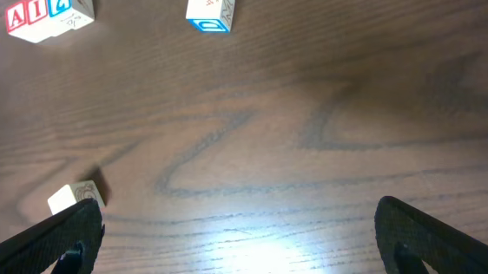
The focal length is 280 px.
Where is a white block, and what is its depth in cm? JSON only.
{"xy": [211, 6], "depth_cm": 22.2}
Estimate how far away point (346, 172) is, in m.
0.207
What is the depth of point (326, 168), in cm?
21.1
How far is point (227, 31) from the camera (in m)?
0.243
